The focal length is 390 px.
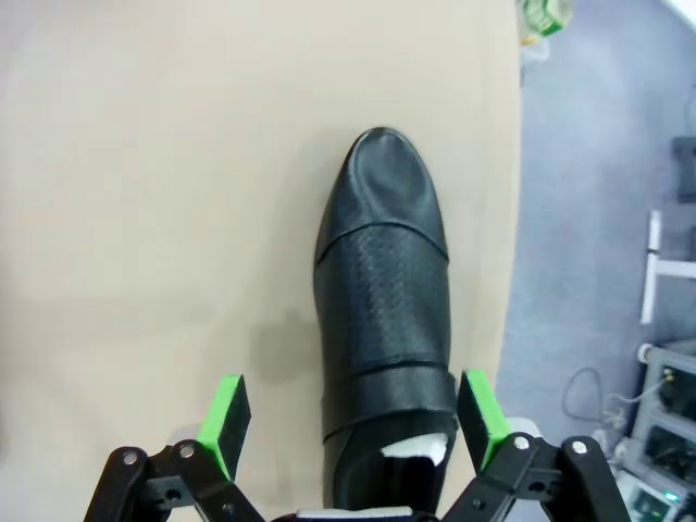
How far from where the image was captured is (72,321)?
0.225m

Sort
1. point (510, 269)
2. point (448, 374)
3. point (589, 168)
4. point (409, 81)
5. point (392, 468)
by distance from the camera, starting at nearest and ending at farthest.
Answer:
point (392, 468)
point (448, 374)
point (409, 81)
point (510, 269)
point (589, 168)

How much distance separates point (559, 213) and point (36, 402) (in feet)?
5.032

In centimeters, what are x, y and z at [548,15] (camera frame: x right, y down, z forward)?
(55.2, -69.9, 83.5)

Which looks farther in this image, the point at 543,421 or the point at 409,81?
the point at 543,421

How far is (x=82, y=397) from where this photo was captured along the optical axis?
8.99 inches

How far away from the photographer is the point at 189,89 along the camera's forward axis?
230 mm

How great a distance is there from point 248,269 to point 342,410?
0.109m

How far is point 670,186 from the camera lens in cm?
146.6

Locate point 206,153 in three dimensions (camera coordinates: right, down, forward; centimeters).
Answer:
(-9.2, -7.4, 23.6)

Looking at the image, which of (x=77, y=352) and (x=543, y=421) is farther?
(x=543, y=421)

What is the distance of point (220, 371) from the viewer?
249mm

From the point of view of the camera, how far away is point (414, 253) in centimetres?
22.1

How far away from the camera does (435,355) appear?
0.641ft

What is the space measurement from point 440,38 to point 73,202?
0.290 metres

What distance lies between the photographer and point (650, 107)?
4.660 ft

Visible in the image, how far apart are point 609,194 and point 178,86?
1.666 meters

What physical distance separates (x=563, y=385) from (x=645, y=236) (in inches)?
30.89

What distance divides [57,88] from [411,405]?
31.0 centimetres

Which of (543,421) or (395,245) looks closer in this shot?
(395,245)

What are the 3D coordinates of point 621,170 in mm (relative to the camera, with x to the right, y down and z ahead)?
(1175, -424, 1385)

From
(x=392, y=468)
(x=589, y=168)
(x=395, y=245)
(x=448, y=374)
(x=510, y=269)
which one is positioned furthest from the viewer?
(x=589, y=168)

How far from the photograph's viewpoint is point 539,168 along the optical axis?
1.294m
